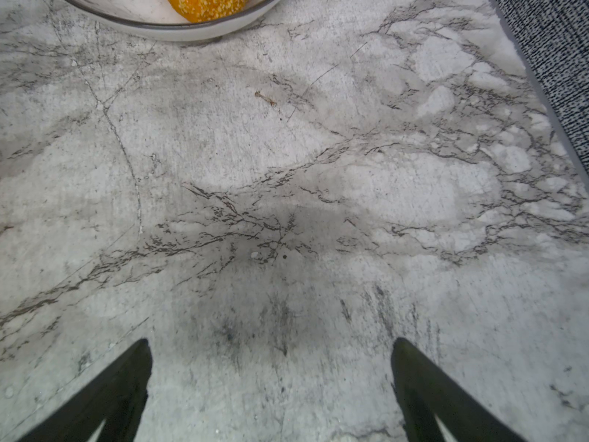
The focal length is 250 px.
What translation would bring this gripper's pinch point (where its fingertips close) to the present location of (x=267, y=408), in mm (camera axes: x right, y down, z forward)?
(-7, 50, 44)

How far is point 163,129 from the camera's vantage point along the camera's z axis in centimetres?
16.9

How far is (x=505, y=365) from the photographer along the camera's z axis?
168 millimetres

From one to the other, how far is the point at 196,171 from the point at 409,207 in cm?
15.2

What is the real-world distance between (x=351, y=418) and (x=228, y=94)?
0.215 m

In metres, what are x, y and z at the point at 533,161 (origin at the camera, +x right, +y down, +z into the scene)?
(0.186, -0.044, 0.211)

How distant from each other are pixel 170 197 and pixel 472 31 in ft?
0.976

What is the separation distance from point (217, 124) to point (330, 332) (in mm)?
153

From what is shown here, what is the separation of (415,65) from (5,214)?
1.047ft

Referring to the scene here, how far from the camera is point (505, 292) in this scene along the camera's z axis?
0.591ft

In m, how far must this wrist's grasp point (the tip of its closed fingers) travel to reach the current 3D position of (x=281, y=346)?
0.057

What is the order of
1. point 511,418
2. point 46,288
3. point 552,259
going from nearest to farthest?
point 46,288 < point 511,418 < point 552,259

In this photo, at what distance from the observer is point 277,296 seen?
15.5 centimetres

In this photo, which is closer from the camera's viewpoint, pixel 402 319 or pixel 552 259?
pixel 402 319

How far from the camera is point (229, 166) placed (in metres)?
0.171

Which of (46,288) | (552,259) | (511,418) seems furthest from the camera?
(552,259)

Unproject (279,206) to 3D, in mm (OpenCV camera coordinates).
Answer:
(-11, -10, 170)

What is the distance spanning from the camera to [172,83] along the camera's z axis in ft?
0.588

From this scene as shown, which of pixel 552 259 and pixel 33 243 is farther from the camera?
pixel 552 259

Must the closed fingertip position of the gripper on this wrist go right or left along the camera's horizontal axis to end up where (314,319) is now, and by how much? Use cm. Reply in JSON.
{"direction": "right", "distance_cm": 2.0}

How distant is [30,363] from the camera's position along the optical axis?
0.125 meters

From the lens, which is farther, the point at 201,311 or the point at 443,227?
the point at 443,227

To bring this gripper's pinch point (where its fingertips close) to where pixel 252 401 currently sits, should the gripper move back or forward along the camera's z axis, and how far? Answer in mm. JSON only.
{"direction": "forward", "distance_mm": 44}

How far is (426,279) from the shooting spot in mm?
174

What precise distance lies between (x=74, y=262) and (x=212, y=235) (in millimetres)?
84

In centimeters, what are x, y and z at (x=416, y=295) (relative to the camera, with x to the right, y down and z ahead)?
(7.8, 4.5, 17.0)

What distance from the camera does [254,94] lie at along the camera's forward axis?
0.615 feet
